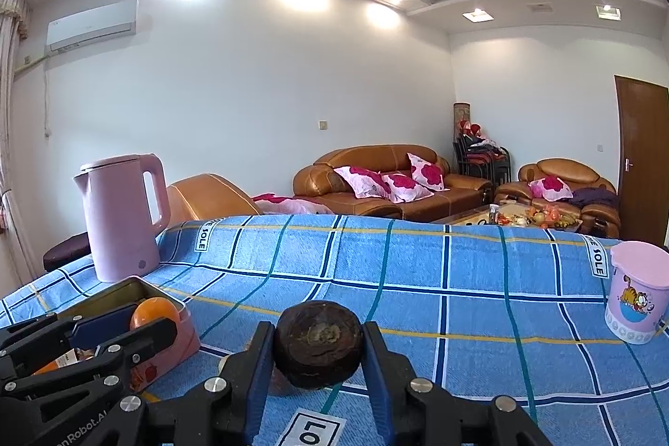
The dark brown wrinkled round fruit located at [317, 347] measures 3 cm across.
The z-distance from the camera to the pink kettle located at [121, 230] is 41 cm.
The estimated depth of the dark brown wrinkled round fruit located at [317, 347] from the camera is 10 cm.
